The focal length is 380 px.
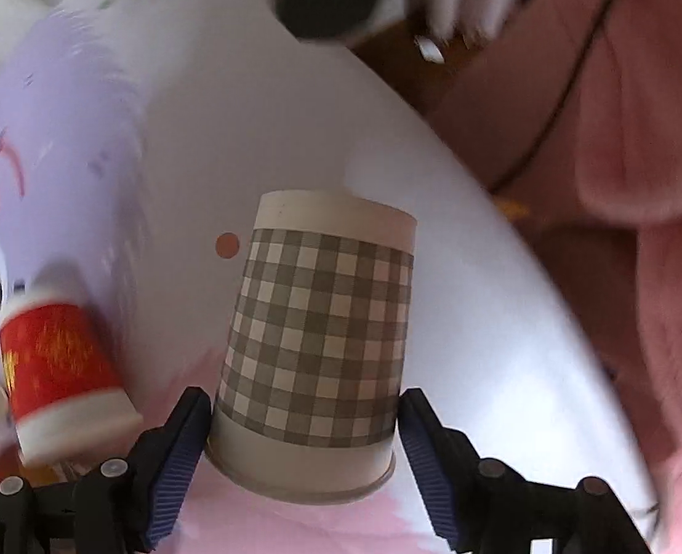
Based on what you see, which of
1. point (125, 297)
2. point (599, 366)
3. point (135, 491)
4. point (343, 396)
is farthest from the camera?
point (125, 297)

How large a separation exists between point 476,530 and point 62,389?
0.184m

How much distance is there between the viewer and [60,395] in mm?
140

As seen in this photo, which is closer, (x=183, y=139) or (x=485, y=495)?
(x=485, y=495)

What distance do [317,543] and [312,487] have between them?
12.6 centimetres

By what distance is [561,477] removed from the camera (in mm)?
160

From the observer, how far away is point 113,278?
0.190m

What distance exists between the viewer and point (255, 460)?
88mm

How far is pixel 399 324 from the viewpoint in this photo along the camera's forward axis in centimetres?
10.3

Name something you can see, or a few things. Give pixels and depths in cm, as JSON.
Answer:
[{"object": "grey checked paper cup", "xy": [316, 345], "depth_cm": 9.1}]

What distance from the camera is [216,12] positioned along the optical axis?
0.192m

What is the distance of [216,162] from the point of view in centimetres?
18.6

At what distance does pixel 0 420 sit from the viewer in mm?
188

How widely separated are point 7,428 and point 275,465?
268 millimetres

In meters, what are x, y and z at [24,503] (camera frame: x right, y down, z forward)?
(-0.066, 0.048, 0.047)

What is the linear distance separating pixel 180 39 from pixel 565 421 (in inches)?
12.55

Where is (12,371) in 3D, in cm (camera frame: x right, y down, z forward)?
(-16.8, 4.8, 13.5)

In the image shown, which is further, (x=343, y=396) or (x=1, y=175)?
(x=1, y=175)
